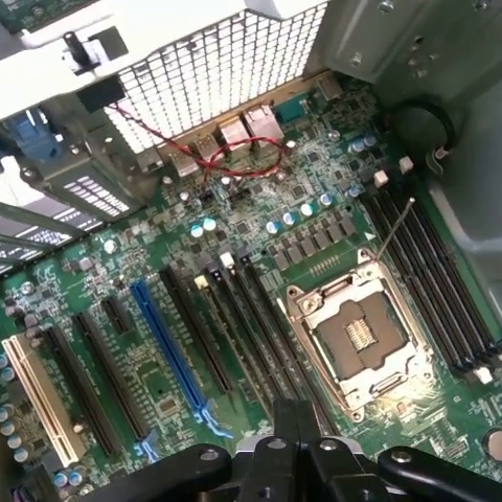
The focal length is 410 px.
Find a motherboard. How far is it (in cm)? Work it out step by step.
Position in the image: (150, 340)
Opposite edges: (51, 476), (461, 257)
Apparent size = √((461 - 51)² + (476 - 257)²) = 465 px
Real size ≈ 30.7 cm
Depth = focal length · real size / apparent size = 410 · 30.7 / 465 = 27.1 cm
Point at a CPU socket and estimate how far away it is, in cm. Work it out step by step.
Position in the image: (357, 328)
Opposite edges: (330, 281), (391, 389)
Apparent size = √((391 - 330)² + (389 - 281)²) = 124 px
Real size ≈ 8.3 cm
Depth = focal length · real size / apparent size = 410 · 8.3 / 124 = 27.4 cm
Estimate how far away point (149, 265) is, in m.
0.272
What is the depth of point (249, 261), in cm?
26.5
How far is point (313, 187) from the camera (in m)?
0.284
